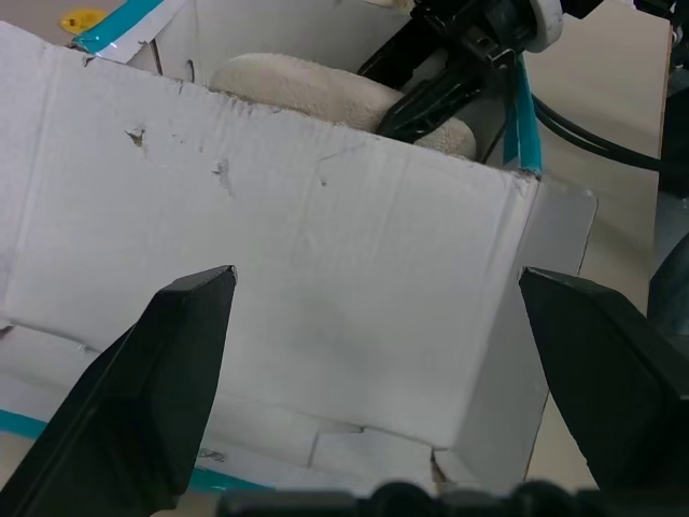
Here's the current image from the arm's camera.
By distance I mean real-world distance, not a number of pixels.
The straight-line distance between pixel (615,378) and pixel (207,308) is 3 inches.
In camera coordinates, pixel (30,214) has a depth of 7 inches.
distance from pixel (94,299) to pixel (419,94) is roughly 7 inches
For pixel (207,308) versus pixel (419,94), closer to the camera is pixel (207,308).
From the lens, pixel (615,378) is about 3 inches away.
